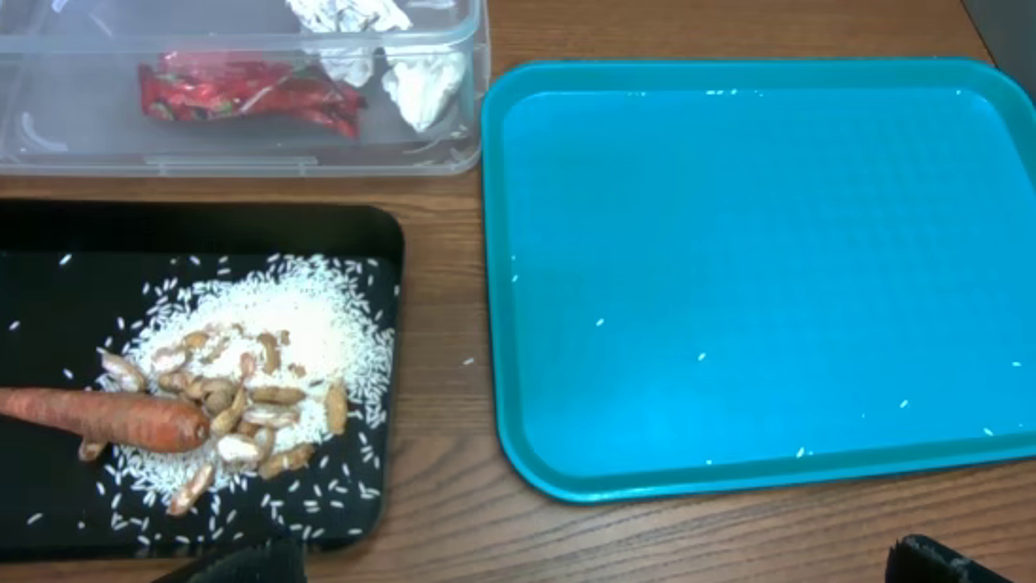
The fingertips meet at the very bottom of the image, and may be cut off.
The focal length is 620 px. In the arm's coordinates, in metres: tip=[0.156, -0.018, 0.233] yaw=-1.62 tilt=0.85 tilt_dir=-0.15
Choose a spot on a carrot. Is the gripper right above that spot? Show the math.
Carrot: pixel (151, 423)
Where the gripper would land: (541, 581)
Gap right in the picture ≈ -0.194 m
Gap up in the picture ≈ 0.070 m
Picture right, in the arm's axes = (cos(yaw), sin(yaw)) = (cos(-1.62), sin(-1.62)) = (-0.049, -0.999)
Picture up, in the arm's axes = (-sin(yaw), cos(yaw)) = (0.999, -0.049)
Move = gap right × picture right + gap up × picture up = -0.194 × (-0.049, -0.999) + 0.070 × (0.999, -0.049) = (0.079, 0.190) m
Target = tip + move = (0.156, -0.018) + (0.079, 0.190) = (0.235, 0.172) m
Length of the move = √(0.079² + 0.190²) = 0.206 m
Lined up (within 0.02 m)? 0.206 ≥ 0.02, so no
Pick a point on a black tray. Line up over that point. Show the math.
Black tray: pixel (123, 238)
Where the gripper would land: (541, 581)
Gap right in the picture ≈ -0.247 m
Gap up in the picture ≈ 0.181 m
Picture right, in the arm's axes = (cos(yaw), sin(yaw)) = (cos(-1.62), sin(-1.62)) = (-0.049, -0.999)
Picture up, in the arm's axes = (-sin(yaw), cos(yaw)) = (0.999, -0.049)
Move = gap right × picture right + gap up × picture up = -0.247 × (-0.049, -0.999) + 0.181 × (0.999, -0.049) = (0.193, 0.238) m
Target = tip + move = (0.156, -0.018) + (0.193, 0.238) = (0.349, 0.220) m
Length of the move = √(0.193² + 0.238²) = 0.306 m
Lined up before moving (within 0.02 m)? 0.306 ≥ 0.02, so no
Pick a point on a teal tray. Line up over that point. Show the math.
Teal tray: pixel (806, 300)
Where the gripper would land: (541, 581)
Gap right in the picture ≈ 0.162 m
Gap up in the picture ≈ 0.168 m
Picture right, in the arm's axes = (cos(yaw), sin(yaw)) = (cos(-1.62), sin(-1.62)) = (-0.049, -0.999)
Picture up, in the arm's axes = (-sin(yaw), cos(yaw)) = (0.999, -0.049)
Move = gap right × picture right + gap up × picture up = 0.162 × (-0.049, -0.999) + 0.168 × (0.999, -0.049) = (0.160, -0.170) m
Target = tip + move = (0.156, -0.018) + (0.160, -0.170) = (0.316, -0.188) m
Length of the move = √(0.160² + (-0.170)²) = 0.233 m
Lined up before moving (within 0.02 m)? 0.233 ≥ 0.02, so no
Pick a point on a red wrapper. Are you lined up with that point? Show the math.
Red wrapper: pixel (206, 85)
Where the gripper would land: (541, 581)
Gap right in the picture ≈ -0.192 m
Gap up in the picture ≈ 0.247 m
Picture right, in the arm's axes = (cos(yaw), sin(yaw)) = (cos(-1.62), sin(-1.62)) = (-0.049, -0.999)
Picture up, in the arm's axes = (-sin(yaw), cos(yaw)) = (0.999, -0.049)
Move = gap right × picture right + gap up × picture up = -0.192 × (-0.049, -0.999) + 0.247 × (0.999, -0.049) = (0.256, 0.180) m
Target = tip + move = (0.156, -0.018) + (0.256, 0.180) = (0.412, 0.162) m
Length of the move = √(0.256² + 0.180²) = 0.313 m
Lined up (within 0.02 m)? 0.313 ≥ 0.02, so no
